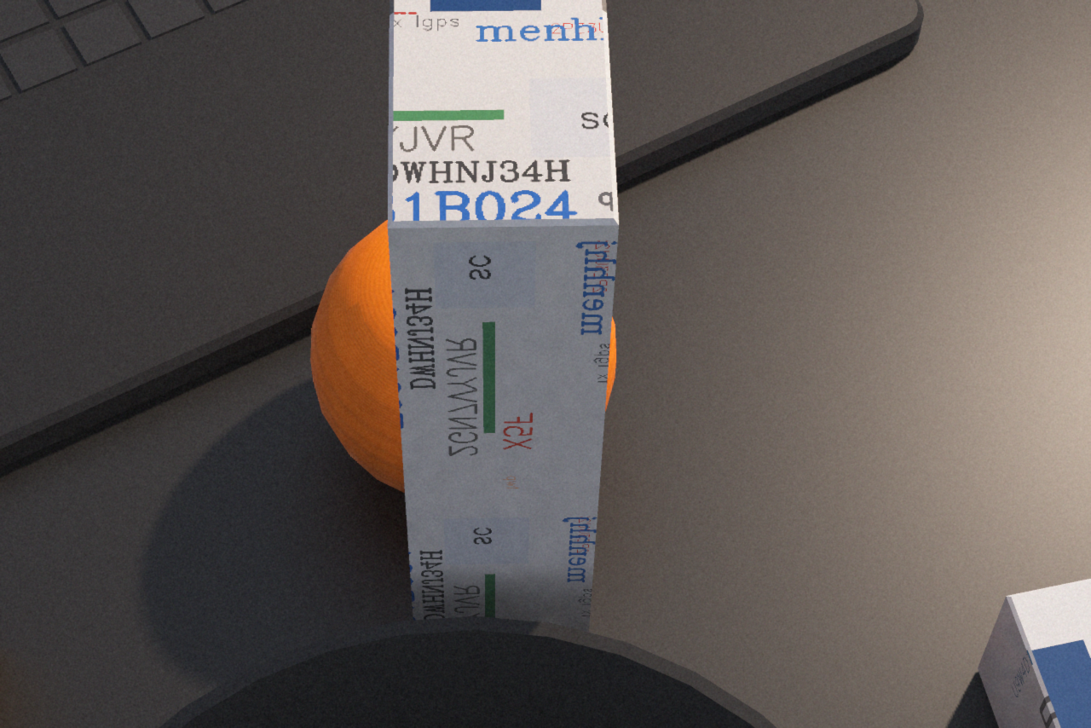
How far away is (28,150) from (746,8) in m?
0.20

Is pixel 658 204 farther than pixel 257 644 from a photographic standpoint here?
Yes

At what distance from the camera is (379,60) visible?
2.098 ft

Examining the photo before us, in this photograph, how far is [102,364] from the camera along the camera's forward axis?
1.919 feet

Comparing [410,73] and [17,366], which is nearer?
[410,73]

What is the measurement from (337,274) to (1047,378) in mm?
186

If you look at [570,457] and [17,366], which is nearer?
[570,457]

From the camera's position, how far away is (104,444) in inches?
23.08

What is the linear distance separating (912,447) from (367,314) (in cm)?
14.7

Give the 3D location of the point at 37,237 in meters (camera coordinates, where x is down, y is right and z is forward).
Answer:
(-0.033, -0.131, 0.605)

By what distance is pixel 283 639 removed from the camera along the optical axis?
55.8cm

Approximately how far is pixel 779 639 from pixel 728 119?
0.15m

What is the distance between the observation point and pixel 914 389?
1.966ft

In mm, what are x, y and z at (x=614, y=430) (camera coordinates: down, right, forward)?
(17, 17, 591)

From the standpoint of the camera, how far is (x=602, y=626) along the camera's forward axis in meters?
0.56

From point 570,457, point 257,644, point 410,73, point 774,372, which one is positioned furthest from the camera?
point 774,372

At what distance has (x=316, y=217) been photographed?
610 millimetres

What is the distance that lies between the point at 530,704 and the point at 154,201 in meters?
0.20

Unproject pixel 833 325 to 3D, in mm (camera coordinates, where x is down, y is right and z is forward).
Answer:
(-10, 74, 610)

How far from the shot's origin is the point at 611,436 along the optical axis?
1.936 ft

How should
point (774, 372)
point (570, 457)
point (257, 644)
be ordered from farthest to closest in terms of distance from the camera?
point (774, 372)
point (257, 644)
point (570, 457)

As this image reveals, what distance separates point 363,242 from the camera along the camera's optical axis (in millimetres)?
553

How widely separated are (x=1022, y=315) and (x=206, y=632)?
0.23m
